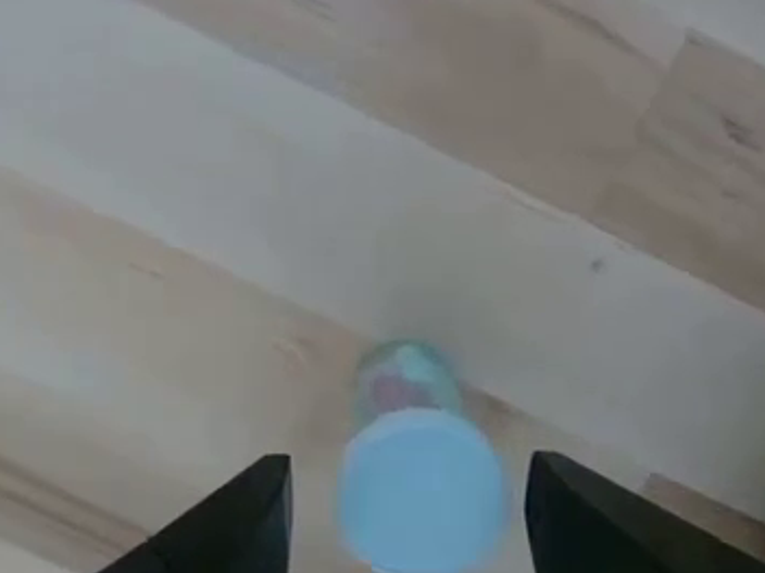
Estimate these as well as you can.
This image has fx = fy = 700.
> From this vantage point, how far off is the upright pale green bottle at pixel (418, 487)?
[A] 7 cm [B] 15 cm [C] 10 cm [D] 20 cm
[C] 10 cm
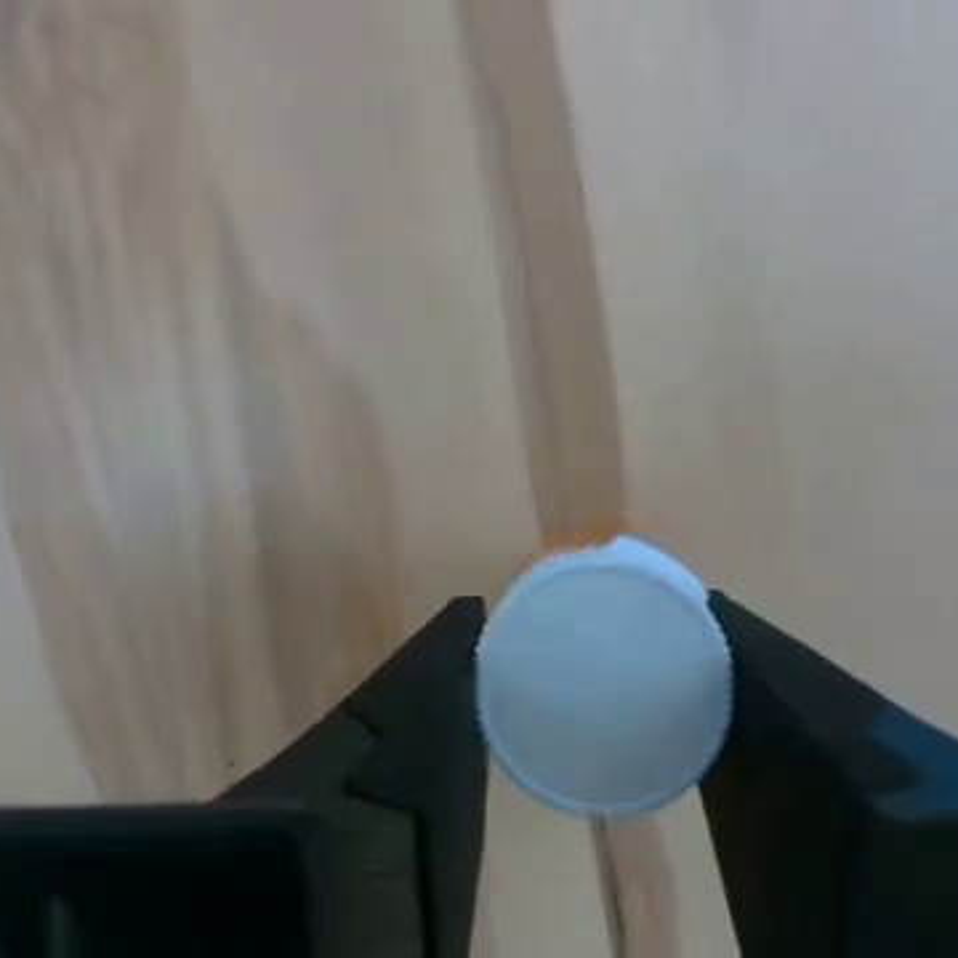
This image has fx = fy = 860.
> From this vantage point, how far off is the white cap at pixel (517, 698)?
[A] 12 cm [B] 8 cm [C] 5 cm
[B] 8 cm
